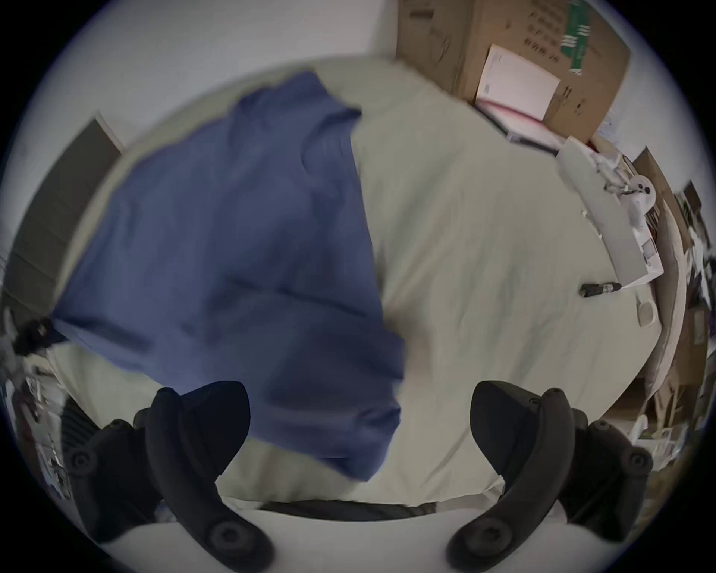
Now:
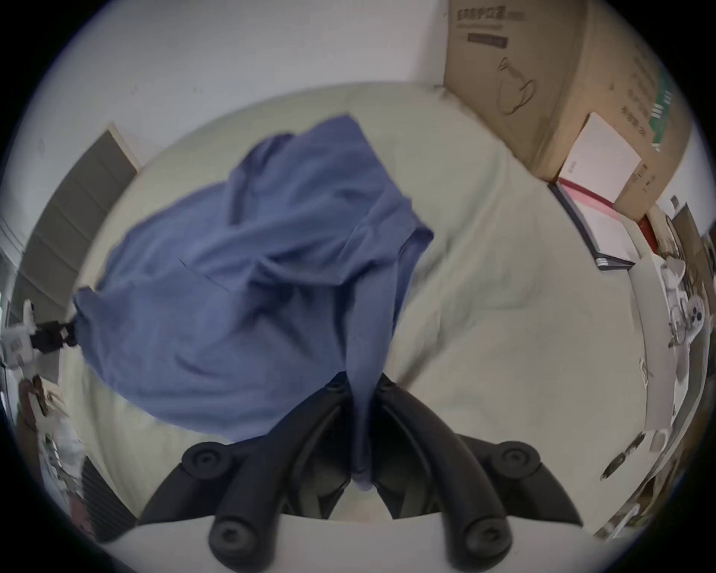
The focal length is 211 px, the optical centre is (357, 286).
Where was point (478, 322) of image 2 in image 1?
[394, 140]
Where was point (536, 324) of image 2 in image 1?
[443, 145]
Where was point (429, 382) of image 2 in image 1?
[361, 162]
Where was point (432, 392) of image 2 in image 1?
[363, 166]
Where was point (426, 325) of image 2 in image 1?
[357, 141]
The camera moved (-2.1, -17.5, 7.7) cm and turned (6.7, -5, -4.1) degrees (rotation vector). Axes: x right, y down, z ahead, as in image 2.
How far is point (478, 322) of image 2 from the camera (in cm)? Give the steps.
Same point in image 1: (394, 140)
Lens distortion: too large to triangulate
Depth ≈ 15.0 cm
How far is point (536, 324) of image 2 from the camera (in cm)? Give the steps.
Same point in image 1: (443, 145)
Lens distortion: too large to triangulate
Depth ≈ 14.2 cm
